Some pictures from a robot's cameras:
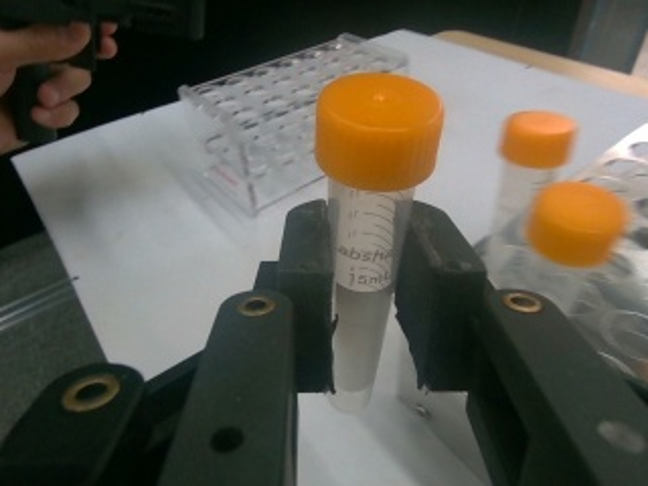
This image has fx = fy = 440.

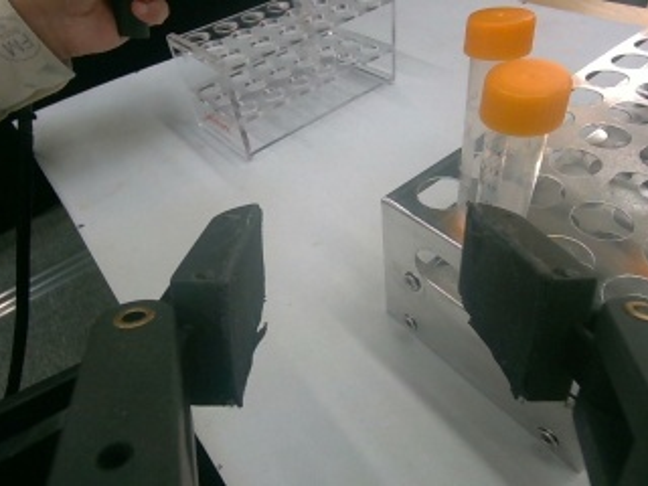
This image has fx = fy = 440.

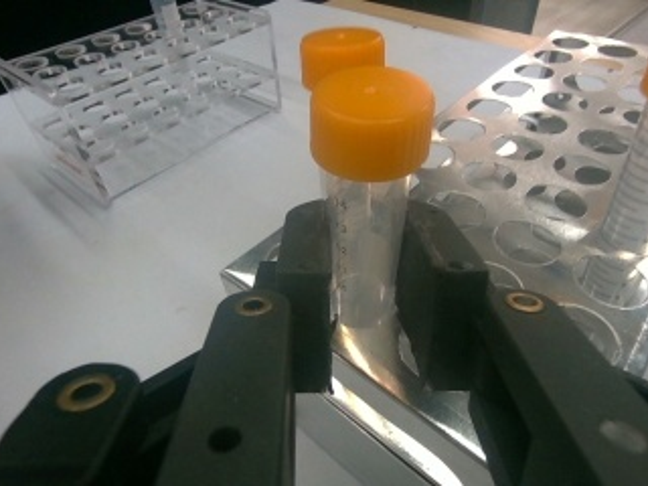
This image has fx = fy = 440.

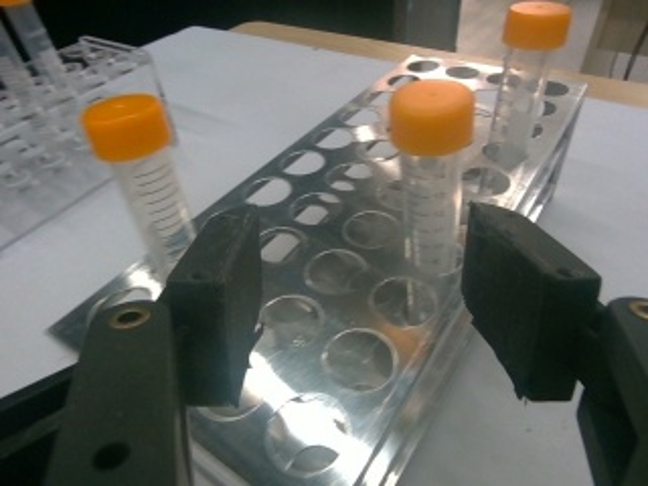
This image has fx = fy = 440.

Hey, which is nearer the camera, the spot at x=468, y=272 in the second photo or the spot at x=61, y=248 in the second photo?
It's the spot at x=468, y=272 in the second photo.
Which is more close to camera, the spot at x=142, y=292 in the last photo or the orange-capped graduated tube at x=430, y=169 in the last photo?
The orange-capped graduated tube at x=430, y=169 in the last photo is nearer.
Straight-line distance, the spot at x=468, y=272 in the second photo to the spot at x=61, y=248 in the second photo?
I get 1.483 meters.
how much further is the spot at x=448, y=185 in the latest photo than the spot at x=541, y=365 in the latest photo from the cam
The spot at x=448, y=185 in the latest photo is farther by 0.040 meters.
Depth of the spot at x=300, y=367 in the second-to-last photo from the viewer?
0.079 meters from the camera.
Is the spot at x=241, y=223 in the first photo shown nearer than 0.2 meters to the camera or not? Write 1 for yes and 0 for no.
0
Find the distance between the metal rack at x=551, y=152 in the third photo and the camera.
About 0.159 meters from the camera.
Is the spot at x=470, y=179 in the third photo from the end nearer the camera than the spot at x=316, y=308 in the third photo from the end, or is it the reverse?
I'd say the spot at x=470, y=179 in the third photo from the end.
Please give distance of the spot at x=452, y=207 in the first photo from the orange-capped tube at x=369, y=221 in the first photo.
Approximately 0.245 meters.
